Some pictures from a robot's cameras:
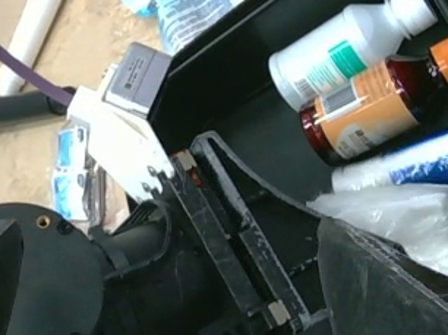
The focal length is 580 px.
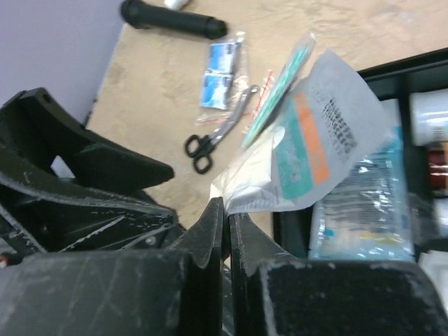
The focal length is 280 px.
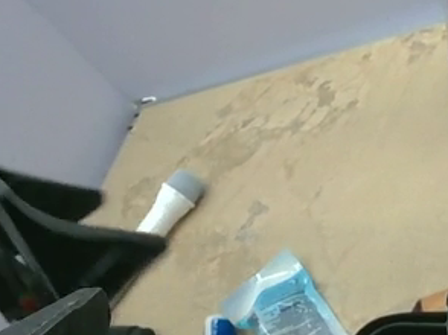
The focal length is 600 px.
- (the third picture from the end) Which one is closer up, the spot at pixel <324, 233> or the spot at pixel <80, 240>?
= spot at pixel <324, 233>
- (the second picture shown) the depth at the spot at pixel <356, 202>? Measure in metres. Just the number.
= 0.266
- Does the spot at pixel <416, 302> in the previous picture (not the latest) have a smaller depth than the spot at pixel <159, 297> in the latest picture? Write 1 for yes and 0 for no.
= 1
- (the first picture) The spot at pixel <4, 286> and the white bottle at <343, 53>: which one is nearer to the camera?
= spot at pixel <4, 286>
